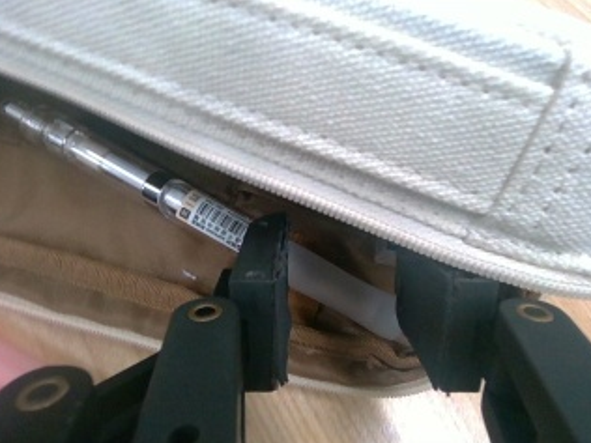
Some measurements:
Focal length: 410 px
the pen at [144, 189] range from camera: 10.4cm
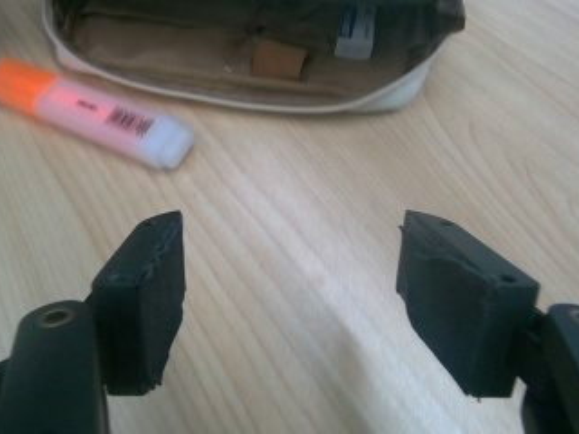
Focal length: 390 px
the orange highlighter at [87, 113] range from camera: 18.2cm
